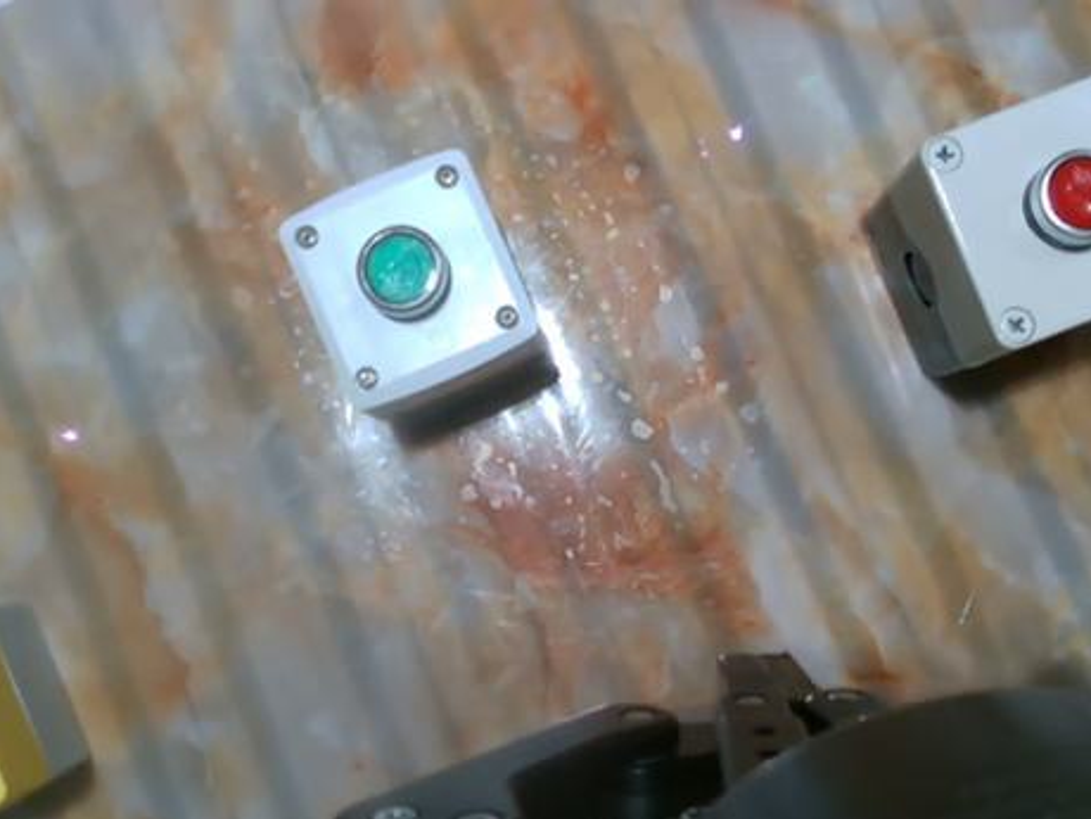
Teleop here, how wide is the small green button at (411, 281) so I can set the jaws? Tell me briefly. Answer: The small green button at (411, 281) has a width of 3.0 centimeters.
If I drew a straight line from the small red button at (1051, 214) to the small green button at (411, 281), how long would it be? Tell me briefly. Answer: The small red button at (1051, 214) and the small green button at (411, 281) are 20.4 centimeters apart.
